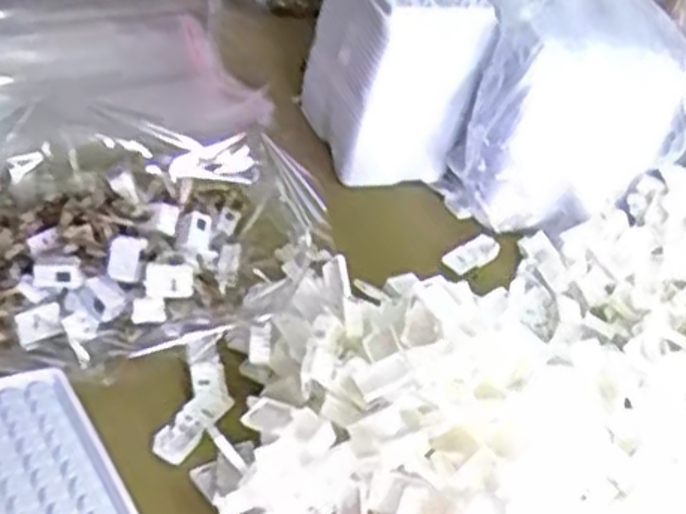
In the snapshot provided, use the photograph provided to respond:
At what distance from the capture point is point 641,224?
2.424 feet

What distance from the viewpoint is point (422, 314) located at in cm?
51.9

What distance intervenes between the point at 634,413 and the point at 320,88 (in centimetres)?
39.0

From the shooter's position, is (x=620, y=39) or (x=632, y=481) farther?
(x=620, y=39)

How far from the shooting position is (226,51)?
858 mm

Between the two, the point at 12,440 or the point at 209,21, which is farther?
the point at 209,21

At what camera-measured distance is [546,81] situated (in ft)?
2.26

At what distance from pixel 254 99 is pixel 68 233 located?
0.28 m

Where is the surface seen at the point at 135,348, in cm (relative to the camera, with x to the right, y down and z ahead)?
(-11.8, 5.2, 53.1)

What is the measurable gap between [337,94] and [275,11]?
0.838ft

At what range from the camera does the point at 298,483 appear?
46.9cm

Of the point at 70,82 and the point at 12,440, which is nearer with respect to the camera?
the point at 12,440

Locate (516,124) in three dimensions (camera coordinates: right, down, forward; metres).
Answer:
(0.129, -0.099, 0.701)

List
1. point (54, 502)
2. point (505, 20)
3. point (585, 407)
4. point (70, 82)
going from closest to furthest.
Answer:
point (54, 502) < point (585, 407) < point (505, 20) < point (70, 82)

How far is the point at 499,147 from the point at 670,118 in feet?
0.45

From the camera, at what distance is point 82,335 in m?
0.52

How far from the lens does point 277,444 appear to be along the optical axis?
18.46 inches

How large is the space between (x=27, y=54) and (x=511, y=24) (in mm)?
405

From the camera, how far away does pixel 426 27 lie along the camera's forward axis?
2.277 ft

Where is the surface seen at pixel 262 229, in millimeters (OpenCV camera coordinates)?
(-55, -19, 633)

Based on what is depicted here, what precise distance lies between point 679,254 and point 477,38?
8.71 inches

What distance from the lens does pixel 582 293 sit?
2.269 ft

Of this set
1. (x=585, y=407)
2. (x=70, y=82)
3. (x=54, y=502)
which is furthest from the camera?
(x=70, y=82)
